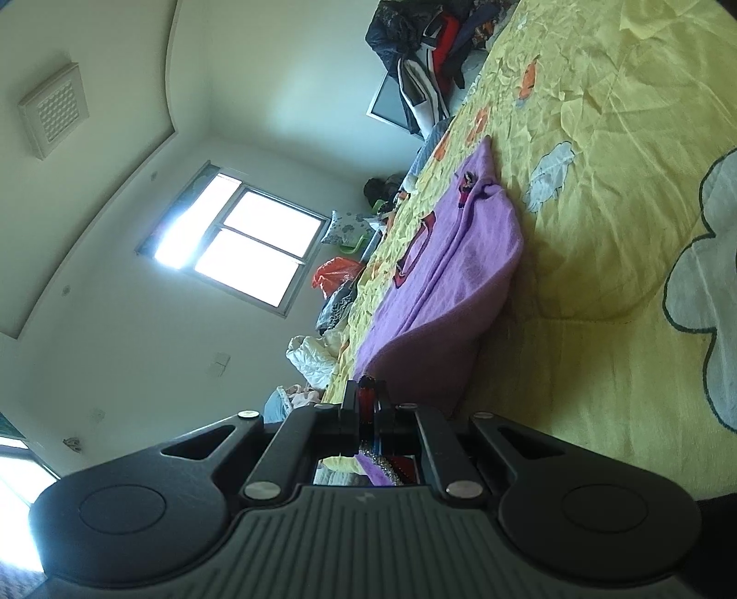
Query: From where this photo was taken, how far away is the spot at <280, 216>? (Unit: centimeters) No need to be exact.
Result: 306 centimeters
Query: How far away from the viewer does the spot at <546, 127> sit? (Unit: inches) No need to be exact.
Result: 10 inches
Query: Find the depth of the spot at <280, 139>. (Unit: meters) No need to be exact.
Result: 3.13 meters
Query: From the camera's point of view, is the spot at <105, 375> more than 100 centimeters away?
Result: Yes
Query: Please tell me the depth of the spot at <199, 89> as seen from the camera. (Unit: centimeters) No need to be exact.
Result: 253 centimeters
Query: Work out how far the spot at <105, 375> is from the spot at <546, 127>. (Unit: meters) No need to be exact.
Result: 2.92 meters
